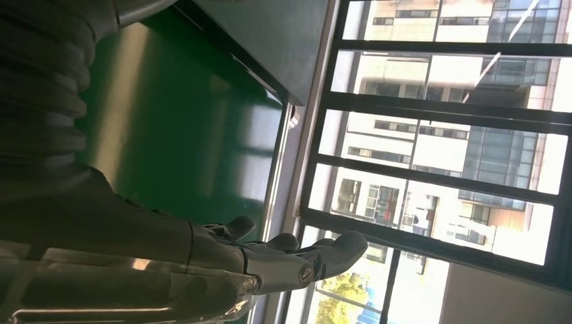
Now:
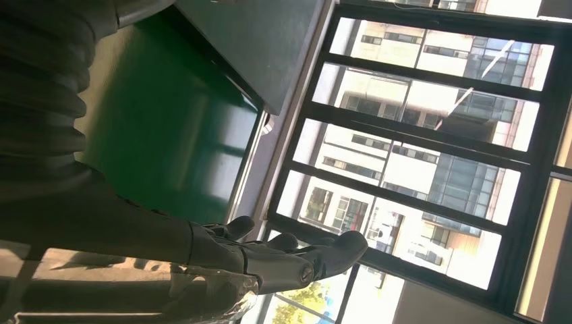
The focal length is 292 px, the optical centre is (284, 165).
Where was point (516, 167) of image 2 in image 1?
[558, 130]
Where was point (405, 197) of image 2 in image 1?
[438, 178]
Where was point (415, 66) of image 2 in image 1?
[434, 39]
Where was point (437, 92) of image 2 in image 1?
[460, 63]
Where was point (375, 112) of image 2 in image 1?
[396, 94]
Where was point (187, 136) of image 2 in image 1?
[216, 137]
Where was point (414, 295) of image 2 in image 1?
[462, 277]
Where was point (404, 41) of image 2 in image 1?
[417, 17]
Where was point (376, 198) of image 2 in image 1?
[408, 182]
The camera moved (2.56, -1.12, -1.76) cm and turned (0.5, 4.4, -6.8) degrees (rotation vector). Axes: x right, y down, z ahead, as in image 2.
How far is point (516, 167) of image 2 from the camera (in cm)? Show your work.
Same point in image 1: (558, 130)
Lens distortion: small
With the camera's turn undone = (558, 130) rotated by (-0.5, -4.4, 6.8) degrees = (520, 164)
Disparity in x = 520 − 516 = 4 px, too small to triangulate
Depth by eye ≈ 231.1 cm
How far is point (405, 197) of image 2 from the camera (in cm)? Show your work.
Same point in image 1: (438, 178)
Lens distortion: small
With the camera's turn undone = (438, 178) rotated by (-0.5, -4.4, 6.8) degrees = (408, 196)
Disparity in x = 408 − 405 = 3 px, too small to triangulate
Depth by eye ≈ 254.6 cm
